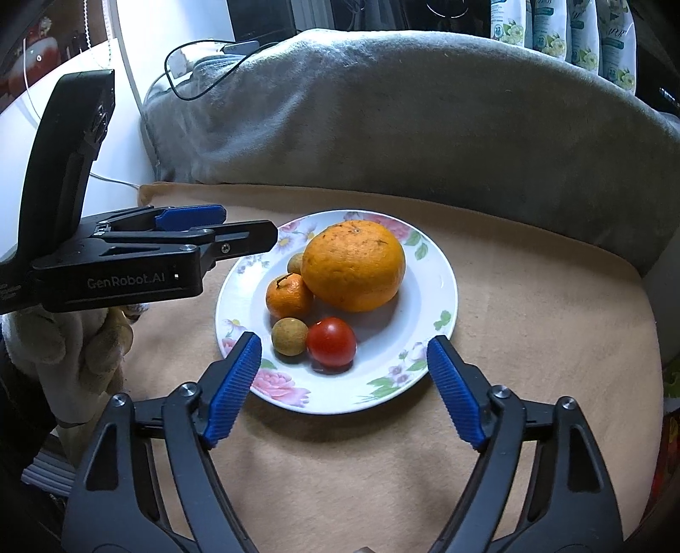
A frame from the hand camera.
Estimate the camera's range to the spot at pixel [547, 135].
approximately 148 millimeters
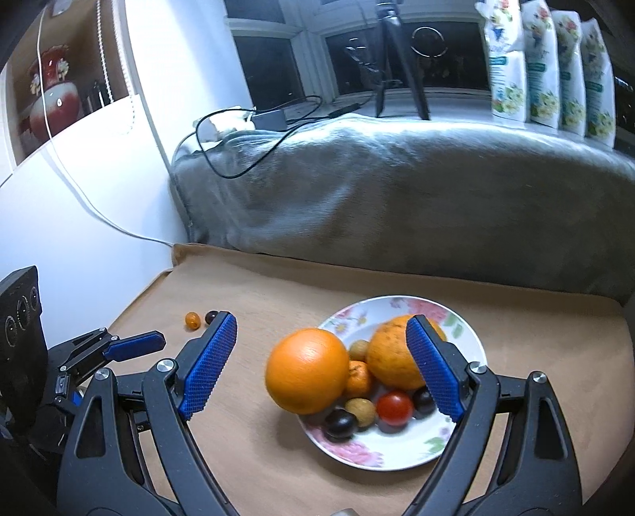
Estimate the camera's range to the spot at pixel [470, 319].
approximately 225 millimeters
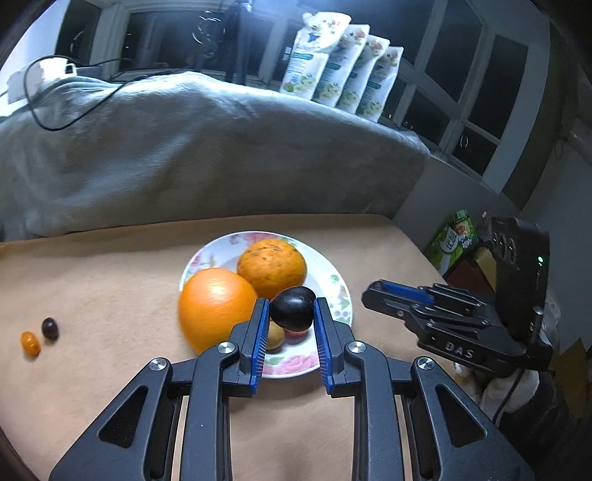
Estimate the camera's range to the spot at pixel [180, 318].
approximately 139 millimeters
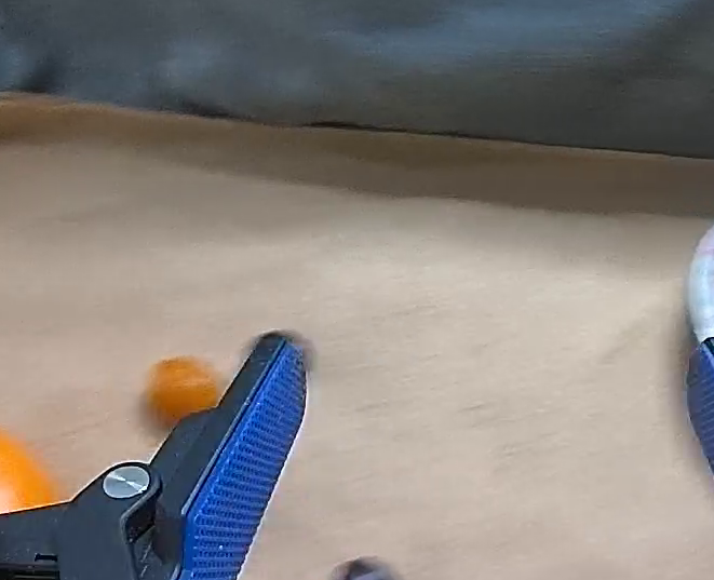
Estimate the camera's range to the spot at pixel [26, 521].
approximately 80 millimeters
